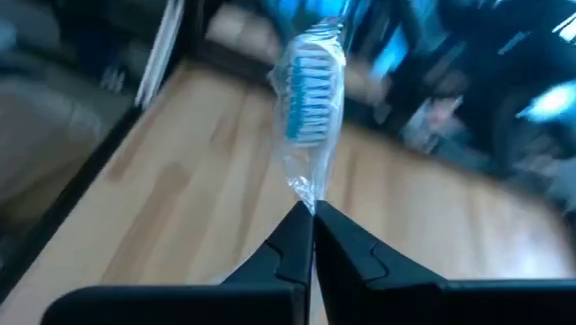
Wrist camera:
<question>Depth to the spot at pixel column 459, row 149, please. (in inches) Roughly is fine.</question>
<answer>23 inches</answer>
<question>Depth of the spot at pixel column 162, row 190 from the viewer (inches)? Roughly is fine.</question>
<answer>15 inches</answer>
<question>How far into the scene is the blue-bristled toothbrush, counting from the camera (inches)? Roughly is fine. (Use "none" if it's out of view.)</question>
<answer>4 inches</answer>
